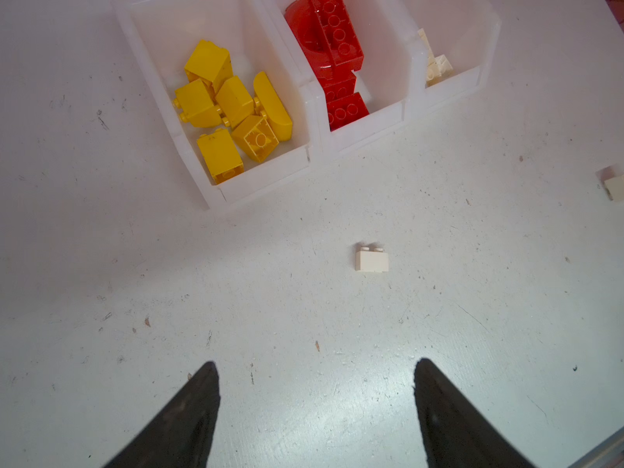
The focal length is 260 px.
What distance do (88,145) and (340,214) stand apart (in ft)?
0.892

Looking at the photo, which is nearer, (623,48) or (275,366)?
(275,366)

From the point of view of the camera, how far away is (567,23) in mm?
418

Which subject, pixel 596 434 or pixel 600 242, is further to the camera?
pixel 600 242

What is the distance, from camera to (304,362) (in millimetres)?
266

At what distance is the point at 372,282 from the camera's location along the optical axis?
0.292 metres

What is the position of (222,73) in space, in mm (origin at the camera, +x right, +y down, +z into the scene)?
(-94, -159, 275)

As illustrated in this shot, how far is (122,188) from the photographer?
0.267m

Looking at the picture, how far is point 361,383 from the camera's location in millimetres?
272

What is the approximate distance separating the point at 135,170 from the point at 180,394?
0.868 feet

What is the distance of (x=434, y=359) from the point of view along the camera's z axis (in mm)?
288

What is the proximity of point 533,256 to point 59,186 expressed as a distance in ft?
1.767

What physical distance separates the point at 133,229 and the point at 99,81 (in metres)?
0.161

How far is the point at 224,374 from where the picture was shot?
9.97 inches

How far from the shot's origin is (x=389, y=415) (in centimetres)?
27.1

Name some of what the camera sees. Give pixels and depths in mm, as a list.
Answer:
- bare white counter (78,250): 251 mm
- small white brick (372,260): 280 mm
- red bricks (345,109): 299 mm

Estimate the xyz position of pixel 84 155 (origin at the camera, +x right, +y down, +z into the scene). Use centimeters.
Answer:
(-23.1, -7.5, 26.7)

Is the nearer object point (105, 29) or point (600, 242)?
point (105, 29)
